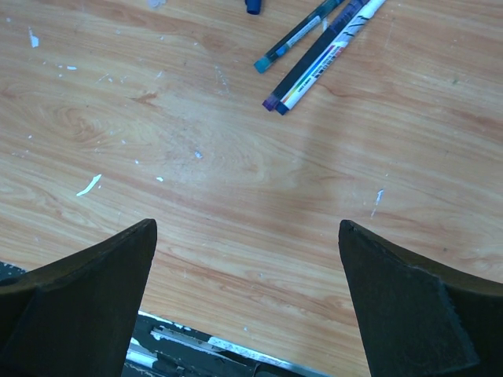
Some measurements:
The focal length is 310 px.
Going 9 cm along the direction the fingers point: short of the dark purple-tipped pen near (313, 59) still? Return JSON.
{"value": true}
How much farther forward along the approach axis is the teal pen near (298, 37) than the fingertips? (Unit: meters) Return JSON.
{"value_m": 0.157}
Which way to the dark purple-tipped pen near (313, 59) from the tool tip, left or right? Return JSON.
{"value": "right"}
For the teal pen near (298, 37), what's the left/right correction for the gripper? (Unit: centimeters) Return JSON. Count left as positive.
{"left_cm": -4.4}
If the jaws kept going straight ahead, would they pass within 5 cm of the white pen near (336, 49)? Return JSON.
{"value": false}
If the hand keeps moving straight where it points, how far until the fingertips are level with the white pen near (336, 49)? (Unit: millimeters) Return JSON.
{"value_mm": 146}
